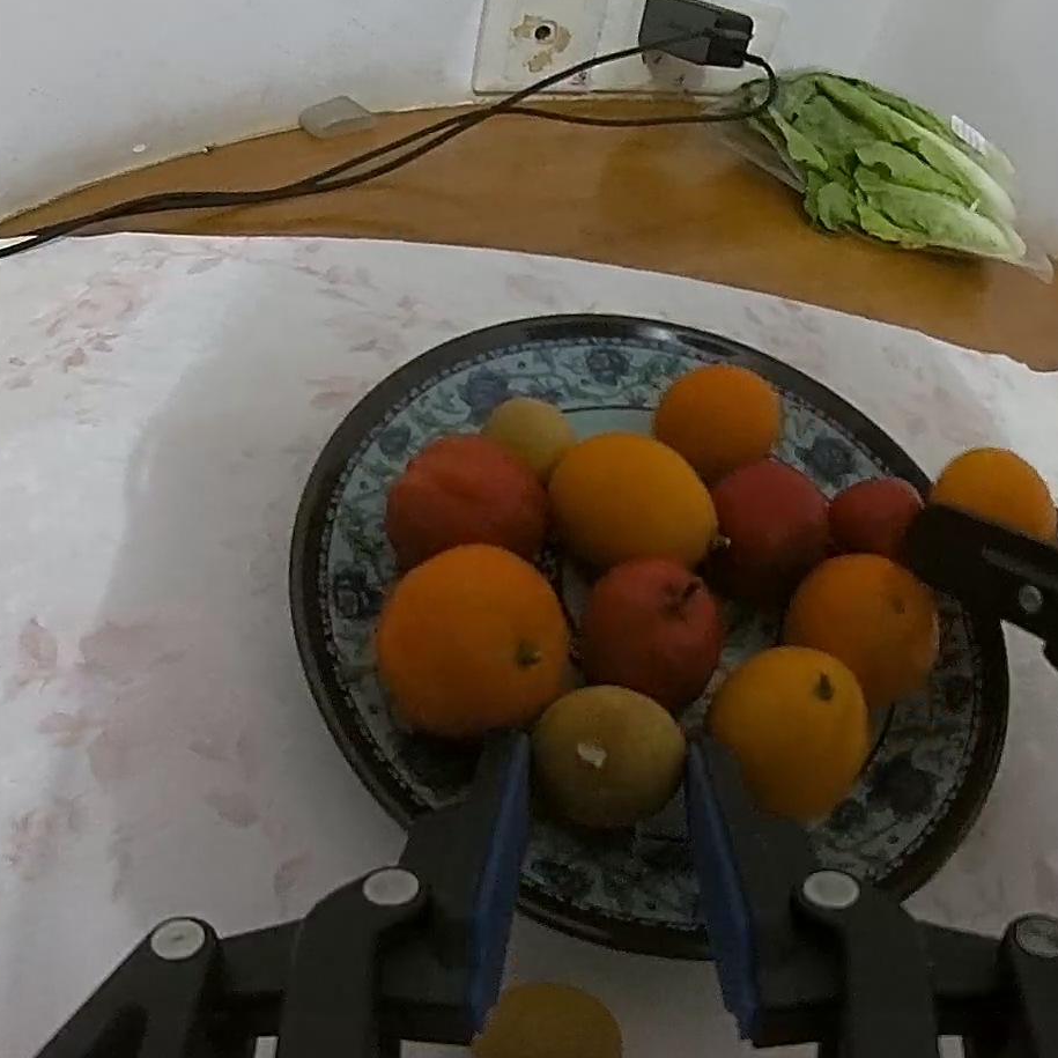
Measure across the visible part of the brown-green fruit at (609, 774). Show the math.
Physical size ≈ 2.5 cm
Edges: (609, 686), (609, 828)
Apparent size = 828 - 686 = 142 px
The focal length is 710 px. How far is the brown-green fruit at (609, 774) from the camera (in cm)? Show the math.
Distance = focal length × physical size / apparent size = 710 × 2.5 / 142 = 12.5 cm
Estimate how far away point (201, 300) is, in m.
0.207
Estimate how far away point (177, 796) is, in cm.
11.8
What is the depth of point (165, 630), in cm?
13.7
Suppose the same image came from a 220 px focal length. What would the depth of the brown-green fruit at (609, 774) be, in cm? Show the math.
Distance = focal length × physical size / apparent size = 220 × 2.5 / 142 = 3.9 cm
